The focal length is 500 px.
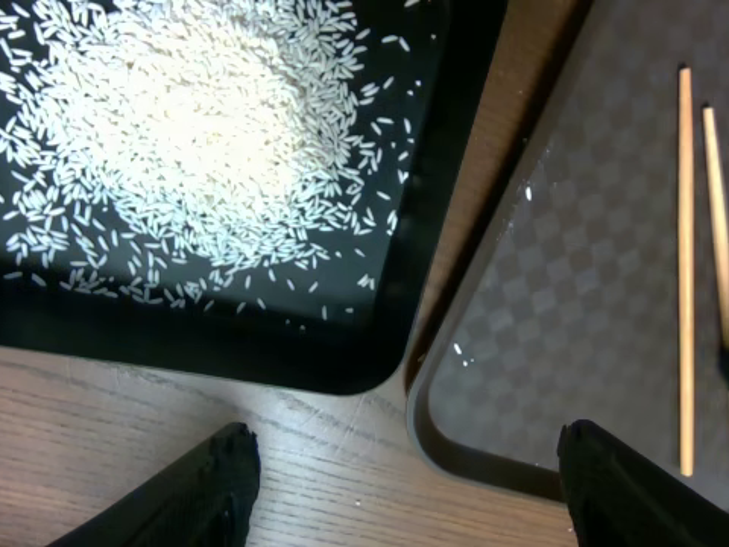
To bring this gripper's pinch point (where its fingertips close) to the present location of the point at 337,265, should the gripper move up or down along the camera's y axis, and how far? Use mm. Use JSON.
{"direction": "up", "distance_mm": 38}

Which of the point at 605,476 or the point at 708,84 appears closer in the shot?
the point at 605,476

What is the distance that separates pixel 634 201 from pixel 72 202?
0.26 metres

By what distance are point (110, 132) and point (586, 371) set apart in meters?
0.26

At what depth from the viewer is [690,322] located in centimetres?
26.4

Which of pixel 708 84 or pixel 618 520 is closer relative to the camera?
pixel 618 520

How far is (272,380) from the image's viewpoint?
20.5 centimetres

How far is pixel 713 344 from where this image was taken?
0.27 metres

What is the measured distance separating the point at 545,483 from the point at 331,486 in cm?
12.5

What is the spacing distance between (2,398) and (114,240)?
0.09 metres

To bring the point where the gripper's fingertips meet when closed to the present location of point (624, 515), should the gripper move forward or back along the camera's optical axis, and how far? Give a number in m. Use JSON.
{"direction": "back", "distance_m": 0.031}

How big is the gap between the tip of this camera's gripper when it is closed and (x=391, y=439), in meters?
0.18

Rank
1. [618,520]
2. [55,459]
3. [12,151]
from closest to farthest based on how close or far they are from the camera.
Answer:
[618,520] < [12,151] < [55,459]

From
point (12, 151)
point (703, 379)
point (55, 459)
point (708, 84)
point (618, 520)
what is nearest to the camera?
point (618, 520)

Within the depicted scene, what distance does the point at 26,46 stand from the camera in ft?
0.64

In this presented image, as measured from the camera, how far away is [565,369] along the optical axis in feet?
0.87

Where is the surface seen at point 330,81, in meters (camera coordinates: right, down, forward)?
(-0.014, -0.081, 0.209)

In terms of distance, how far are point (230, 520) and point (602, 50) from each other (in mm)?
236

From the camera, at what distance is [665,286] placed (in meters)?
0.26

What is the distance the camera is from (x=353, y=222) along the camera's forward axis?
22.8cm

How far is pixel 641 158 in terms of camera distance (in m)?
0.23

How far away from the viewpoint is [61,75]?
7.84 inches

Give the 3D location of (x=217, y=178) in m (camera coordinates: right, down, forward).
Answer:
(-0.062, -0.041, 0.216)

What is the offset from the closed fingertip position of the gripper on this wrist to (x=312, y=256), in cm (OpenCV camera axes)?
(-3.0, -4.2, 13.6)

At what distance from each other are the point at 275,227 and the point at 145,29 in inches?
3.58

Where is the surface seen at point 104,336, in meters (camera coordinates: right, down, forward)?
(-0.107, 0.026, 0.213)
